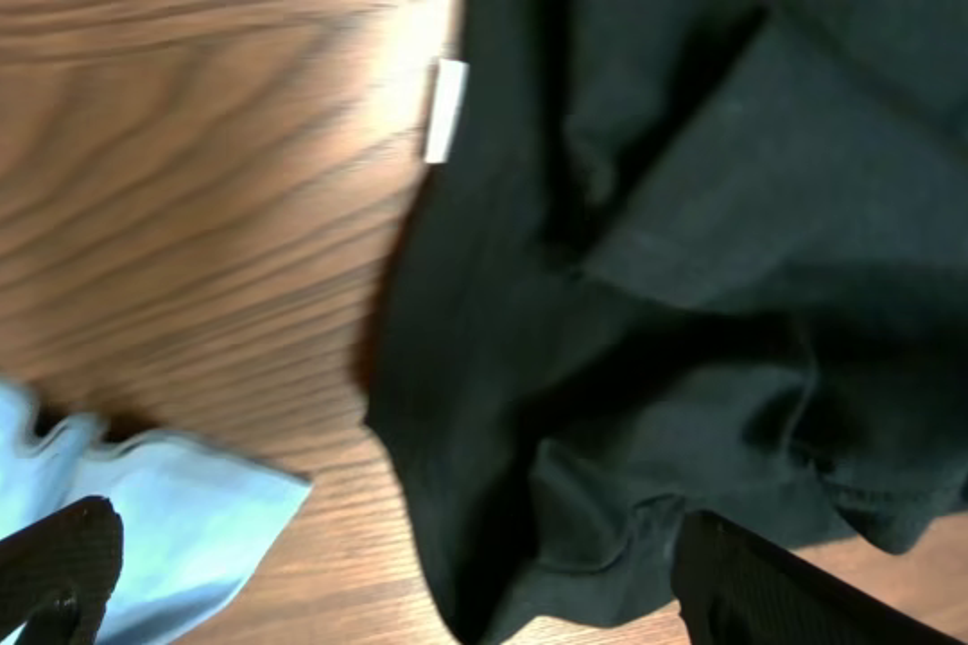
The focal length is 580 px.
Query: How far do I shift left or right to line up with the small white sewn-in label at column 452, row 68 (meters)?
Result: 0.014 m right
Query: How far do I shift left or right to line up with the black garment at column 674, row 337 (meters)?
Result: 0.088 m right
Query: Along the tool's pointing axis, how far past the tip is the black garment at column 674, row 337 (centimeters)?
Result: 9.3 cm
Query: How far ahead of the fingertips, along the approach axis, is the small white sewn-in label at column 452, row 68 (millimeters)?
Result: 96 mm
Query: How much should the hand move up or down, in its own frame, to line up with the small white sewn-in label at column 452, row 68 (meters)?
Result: 0.065 m up
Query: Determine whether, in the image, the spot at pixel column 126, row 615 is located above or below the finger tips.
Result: below
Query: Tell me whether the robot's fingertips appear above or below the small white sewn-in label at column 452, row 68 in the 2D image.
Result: below
